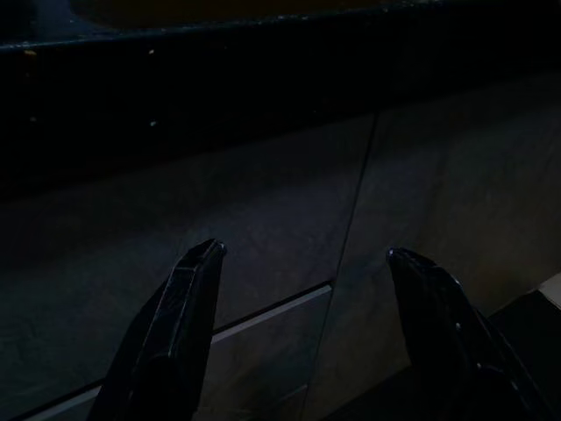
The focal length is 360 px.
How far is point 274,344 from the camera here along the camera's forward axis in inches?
14.80

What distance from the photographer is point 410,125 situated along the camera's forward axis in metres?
0.268

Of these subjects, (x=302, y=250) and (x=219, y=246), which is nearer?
(x=219, y=246)

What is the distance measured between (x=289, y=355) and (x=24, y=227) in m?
0.324

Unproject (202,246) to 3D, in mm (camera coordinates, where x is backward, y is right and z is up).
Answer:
(-105, -24, -11)

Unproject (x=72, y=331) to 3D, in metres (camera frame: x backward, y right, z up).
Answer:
(-0.224, -0.133, -0.077)

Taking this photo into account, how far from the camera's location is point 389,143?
0.882 ft

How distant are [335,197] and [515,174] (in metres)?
0.291

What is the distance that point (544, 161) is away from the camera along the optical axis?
1.490ft

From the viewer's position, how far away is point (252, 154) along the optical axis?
209 mm

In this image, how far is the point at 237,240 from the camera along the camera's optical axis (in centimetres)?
24.9

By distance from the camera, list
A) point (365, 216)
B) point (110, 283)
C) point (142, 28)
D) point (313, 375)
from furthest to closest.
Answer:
point (313, 375) > point (365, 216) > point (110, 283) > point (142, 28)

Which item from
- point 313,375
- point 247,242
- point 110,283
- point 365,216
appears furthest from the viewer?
point 313,375

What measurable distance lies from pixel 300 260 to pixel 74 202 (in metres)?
0.182

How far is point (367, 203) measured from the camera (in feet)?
0.994

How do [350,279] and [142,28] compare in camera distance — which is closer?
[142,28]

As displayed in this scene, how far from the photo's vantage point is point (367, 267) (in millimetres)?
374

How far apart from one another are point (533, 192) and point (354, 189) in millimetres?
371

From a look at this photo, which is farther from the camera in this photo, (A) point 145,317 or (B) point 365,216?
(B) point 365,216

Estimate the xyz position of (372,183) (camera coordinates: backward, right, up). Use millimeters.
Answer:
(-288, 73, 21)

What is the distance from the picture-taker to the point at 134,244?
0.206 metres

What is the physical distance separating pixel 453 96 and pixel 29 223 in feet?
0.945

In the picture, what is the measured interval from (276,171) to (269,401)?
0.379 m
